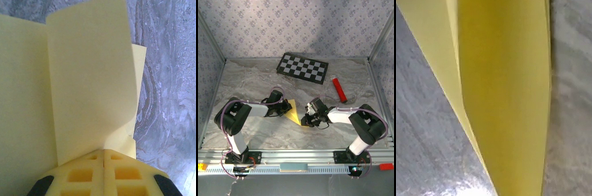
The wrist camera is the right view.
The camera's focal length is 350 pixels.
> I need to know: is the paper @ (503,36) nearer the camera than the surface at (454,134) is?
Yes.
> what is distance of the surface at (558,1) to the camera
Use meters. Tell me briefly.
The surface at (558,1) sits 0.081 meters from the camera.
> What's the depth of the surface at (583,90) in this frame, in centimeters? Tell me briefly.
The surface at (583,90) lies at roughly 8.1 centimeters from the camera.
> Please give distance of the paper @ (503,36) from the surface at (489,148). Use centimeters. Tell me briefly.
Measured point to point, the paper @ (503,36) and the surface at (489,148) are 3.2 centimeters apart.
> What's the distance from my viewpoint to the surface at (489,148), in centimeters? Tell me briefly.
The distance between the lens and the surface at (489,148) is 10.1 centimeters.
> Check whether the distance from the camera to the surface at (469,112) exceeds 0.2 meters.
No.
